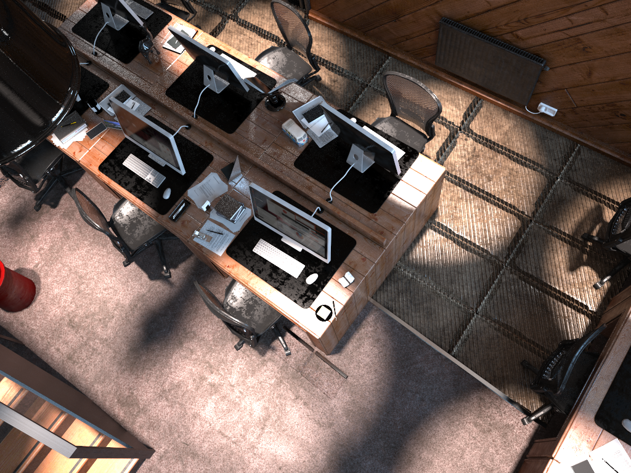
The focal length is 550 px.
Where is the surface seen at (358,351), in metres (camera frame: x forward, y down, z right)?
(4.73, 1.00, 0.38)

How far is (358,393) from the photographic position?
4.60 metres

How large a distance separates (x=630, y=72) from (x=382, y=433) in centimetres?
348

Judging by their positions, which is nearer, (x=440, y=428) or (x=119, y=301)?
(x=440, y=428)

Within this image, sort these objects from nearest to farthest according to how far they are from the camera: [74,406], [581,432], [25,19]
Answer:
[25,19], [581,432], [74,406]

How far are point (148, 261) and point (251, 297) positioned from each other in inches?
53.0

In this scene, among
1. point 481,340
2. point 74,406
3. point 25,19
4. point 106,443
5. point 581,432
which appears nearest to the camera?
point 25,19

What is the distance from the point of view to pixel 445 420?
4.43m

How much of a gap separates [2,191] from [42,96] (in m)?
5.34

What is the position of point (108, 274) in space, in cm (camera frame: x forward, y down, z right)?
(529, 37, -201)

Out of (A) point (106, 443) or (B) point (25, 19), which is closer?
(B) point (25, 19)

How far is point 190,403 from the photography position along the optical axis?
473 cm

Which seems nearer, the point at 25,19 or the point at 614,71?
the point at 25,19

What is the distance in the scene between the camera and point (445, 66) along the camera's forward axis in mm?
5430

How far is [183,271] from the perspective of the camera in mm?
5200

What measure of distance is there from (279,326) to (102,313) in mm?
1696

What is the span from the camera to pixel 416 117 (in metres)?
4.82

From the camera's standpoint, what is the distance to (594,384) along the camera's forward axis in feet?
12.2

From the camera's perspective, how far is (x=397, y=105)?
15.8ft

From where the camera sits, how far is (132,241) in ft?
16.0

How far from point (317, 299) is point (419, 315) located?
111cm

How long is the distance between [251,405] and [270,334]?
623mm

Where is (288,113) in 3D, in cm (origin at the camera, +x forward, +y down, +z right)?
(486, -110, -24)
